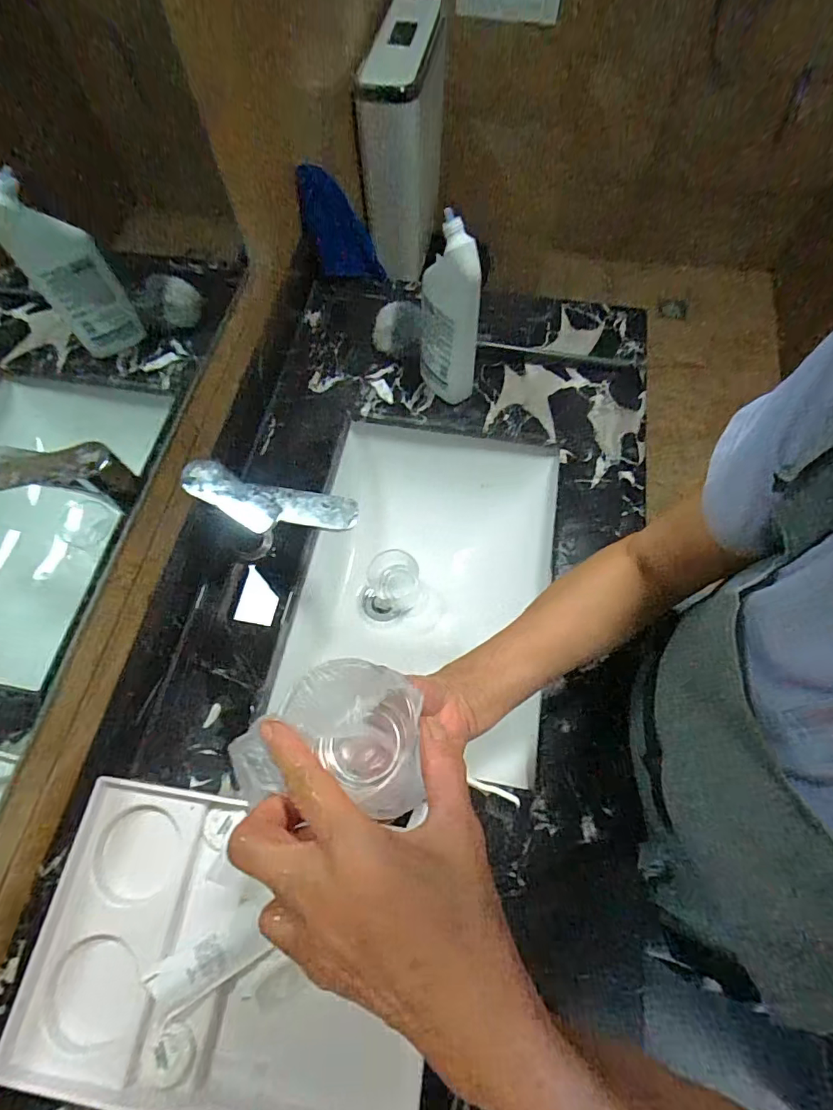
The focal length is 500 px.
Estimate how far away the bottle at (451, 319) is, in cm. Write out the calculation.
Edges: (457, 215), (442, 400)
Real size ≈ 23.4 cm
Apparent size = √((457 - 442)² + (400 - 215)²) = 186 px
Distance from the camera = focal length × real size / apparent size = 500 × 23.4 / 186 = 62.9 cm
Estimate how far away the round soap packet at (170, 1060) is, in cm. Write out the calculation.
Edges: (170, 1023), (170, 1089)
Real size ≈ 5.5 cm
Apparent size = 1089 - 1023 = 66 px
Distance from the camera = focal length × real size / apparent size = 500 × 5.5 / 66 = 41.7 cm
